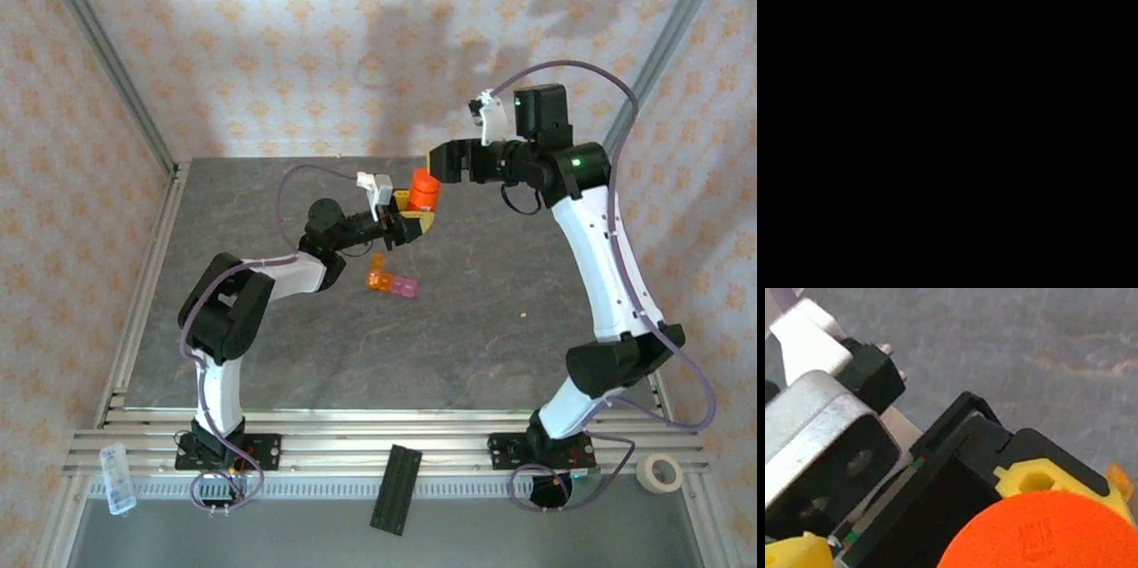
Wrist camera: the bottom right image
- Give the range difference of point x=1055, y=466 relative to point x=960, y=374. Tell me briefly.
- About -37.8 cm.
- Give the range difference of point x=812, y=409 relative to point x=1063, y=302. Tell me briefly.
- About -37.2 cm.
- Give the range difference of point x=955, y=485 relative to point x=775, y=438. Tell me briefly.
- About 5.6 cm.
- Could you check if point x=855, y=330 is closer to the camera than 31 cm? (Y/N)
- N
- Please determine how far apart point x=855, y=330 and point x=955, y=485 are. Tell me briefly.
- About 49.8 cm, straight-line.
